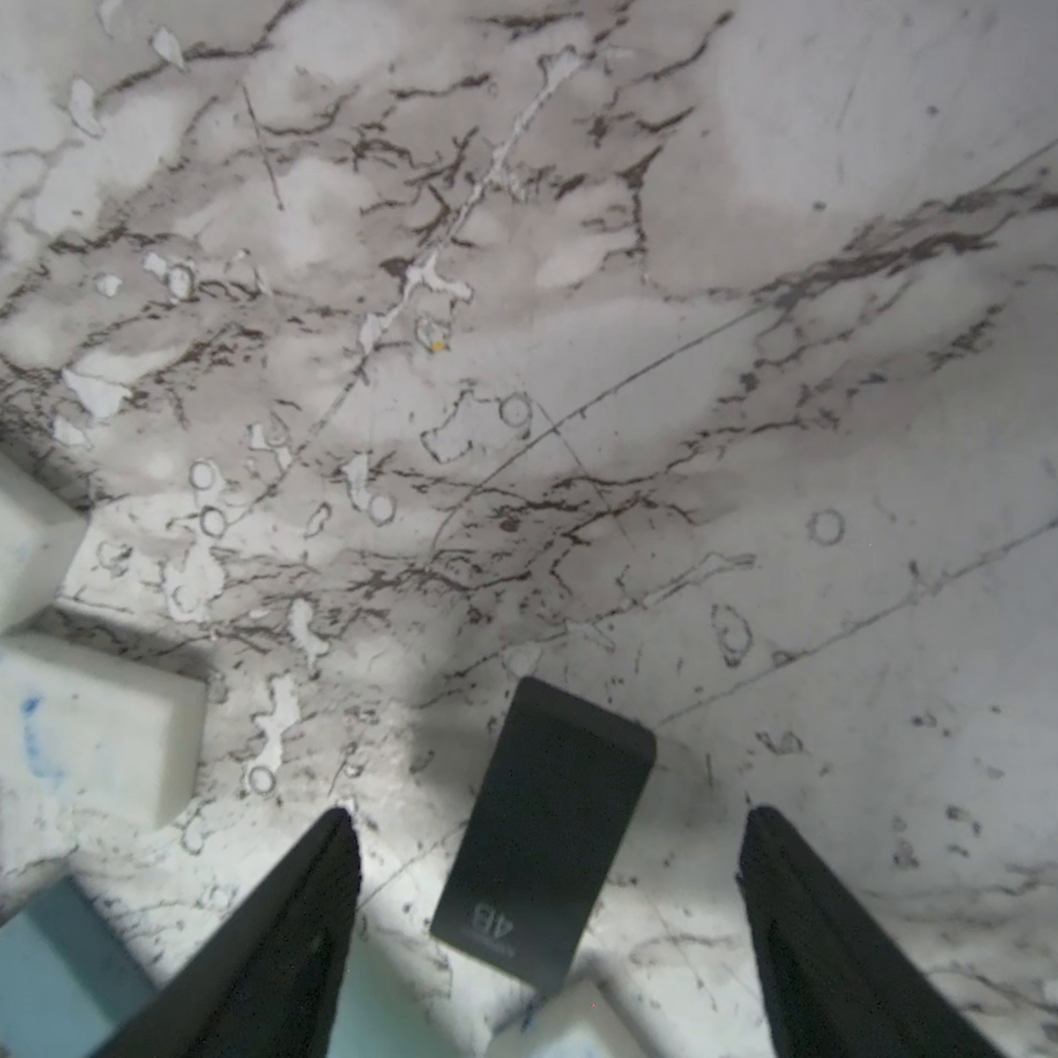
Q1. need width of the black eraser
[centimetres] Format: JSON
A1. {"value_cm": 2.5}

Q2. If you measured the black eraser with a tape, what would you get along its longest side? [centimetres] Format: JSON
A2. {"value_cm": 4.6}

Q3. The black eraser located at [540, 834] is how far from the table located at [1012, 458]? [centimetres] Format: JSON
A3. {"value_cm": 9.4}

